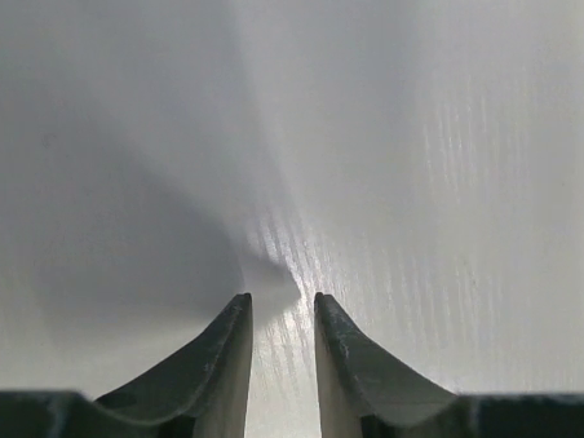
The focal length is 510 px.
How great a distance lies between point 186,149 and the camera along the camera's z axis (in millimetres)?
133

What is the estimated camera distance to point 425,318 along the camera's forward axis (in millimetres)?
171

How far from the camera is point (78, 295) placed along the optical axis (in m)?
0.129

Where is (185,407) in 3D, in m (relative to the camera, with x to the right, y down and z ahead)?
(-0.016, 0.027, 0.071)

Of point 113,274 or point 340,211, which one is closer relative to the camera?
point 113,274

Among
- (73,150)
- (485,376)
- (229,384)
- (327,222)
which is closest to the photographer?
(229,384)

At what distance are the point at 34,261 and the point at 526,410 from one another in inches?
4.78

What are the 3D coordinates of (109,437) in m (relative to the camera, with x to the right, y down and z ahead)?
(-0.015, 0.018, 0.040)

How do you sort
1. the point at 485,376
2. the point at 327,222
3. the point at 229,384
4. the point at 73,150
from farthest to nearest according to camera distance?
the point at 485,376, the point at 327,222, the point at 73,150, the point at 229,384

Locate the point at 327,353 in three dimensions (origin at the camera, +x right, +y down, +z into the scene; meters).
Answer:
(0.008, 0.030, 0.110)

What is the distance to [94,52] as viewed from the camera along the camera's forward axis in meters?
0.122

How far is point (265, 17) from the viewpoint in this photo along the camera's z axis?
0.443ft

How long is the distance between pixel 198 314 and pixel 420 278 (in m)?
0.075

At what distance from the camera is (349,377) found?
85mm

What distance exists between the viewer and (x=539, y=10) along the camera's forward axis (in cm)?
17.1

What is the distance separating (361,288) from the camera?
0.159 meters

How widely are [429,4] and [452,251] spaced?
0.255 feet

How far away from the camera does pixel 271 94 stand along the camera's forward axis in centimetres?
13.9

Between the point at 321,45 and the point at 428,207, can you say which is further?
the point at 428,207

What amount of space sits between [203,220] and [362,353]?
6.1 cm

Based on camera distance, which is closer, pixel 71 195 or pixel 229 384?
pixel 229 384

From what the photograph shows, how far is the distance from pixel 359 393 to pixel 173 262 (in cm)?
7.4

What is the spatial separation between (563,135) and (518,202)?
0.100 ft
